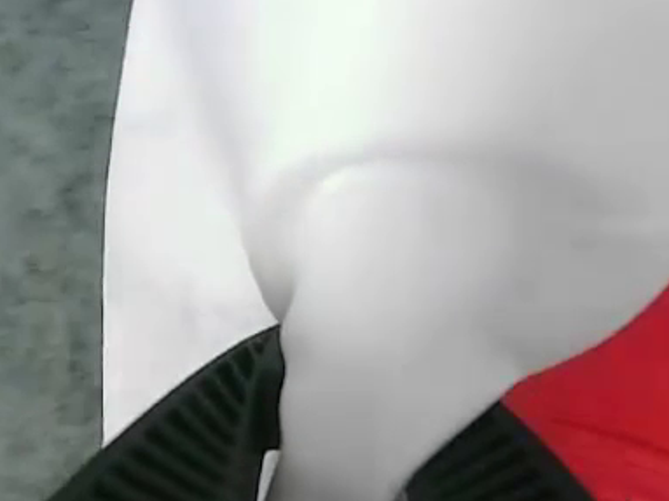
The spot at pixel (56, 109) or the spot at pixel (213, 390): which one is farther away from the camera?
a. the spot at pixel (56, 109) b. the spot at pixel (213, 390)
a.

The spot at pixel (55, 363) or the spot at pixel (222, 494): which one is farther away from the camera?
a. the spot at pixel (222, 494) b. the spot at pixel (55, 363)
b.

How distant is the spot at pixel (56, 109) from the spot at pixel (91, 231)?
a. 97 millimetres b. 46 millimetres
b.

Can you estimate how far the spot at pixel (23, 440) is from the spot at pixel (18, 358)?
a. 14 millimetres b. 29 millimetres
b.

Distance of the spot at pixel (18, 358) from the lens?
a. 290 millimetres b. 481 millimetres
a.

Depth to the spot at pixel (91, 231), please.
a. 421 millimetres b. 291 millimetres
b.

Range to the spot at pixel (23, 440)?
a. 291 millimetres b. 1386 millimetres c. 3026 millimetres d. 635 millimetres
a.

